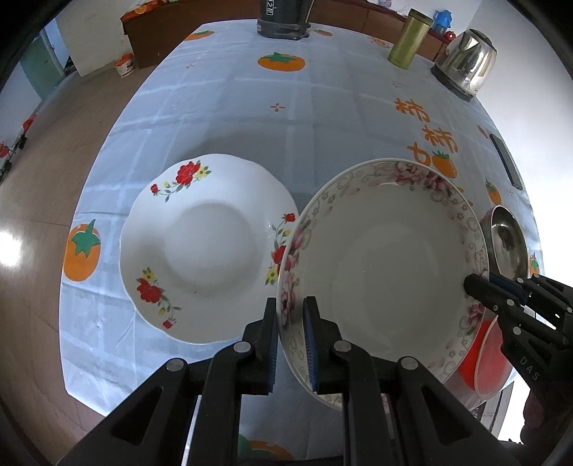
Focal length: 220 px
**Work out whether the spot at pixel x=330, y=192 or the spot at pixel x=445, y=249 is the more distant one.**
The spot at pixel x=445, y=249.

**Along the viewing direction, how far away is the spot at pixel x=308, y=127, in inches?**
10.2 in.

**Measure how much further back the spot at pixel x=186, y=281 is relative to the spot at pixel x=352, y=286. [inches]**
2.1 in.

